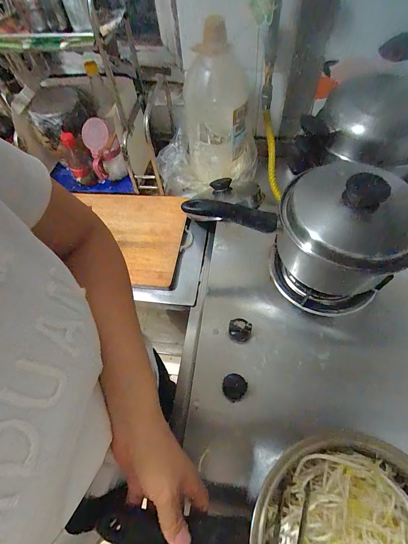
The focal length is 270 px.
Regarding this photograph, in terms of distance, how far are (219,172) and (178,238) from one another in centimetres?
25.0

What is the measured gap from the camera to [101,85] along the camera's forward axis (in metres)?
0.646

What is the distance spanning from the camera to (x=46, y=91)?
2.185 ft

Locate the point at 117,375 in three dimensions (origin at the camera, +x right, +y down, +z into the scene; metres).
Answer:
(-0.089, 0.107, 0.281)

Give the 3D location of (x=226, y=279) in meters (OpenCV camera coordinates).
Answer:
(0.054, 0.018, 0.651)

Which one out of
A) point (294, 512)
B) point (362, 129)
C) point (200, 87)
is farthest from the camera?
point (200, 87)

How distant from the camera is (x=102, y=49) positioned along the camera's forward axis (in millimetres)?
531

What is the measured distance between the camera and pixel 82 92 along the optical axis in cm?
66.4

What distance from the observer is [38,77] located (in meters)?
0.658

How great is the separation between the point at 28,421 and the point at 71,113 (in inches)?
28.86

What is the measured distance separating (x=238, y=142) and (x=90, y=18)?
38.1 centimetres

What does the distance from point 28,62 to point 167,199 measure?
0.435 metres

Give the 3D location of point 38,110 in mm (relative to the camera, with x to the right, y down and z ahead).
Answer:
(-412, -400, 678)

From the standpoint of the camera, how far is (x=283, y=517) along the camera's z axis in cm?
30.0

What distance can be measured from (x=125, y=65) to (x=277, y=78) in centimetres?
40.1

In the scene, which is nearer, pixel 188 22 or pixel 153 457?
pixel 153 457

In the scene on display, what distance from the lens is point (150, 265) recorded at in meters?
0.655

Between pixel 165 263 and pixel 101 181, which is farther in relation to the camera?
pixel 101 181

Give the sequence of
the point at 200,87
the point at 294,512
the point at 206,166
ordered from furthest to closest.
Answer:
the point at 206,166
the point at 200,87
the point at 294,512

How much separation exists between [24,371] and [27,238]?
9.7cm

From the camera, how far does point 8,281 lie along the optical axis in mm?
185

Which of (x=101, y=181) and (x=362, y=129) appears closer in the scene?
(x=362, y=129)

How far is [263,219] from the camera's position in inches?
17.47
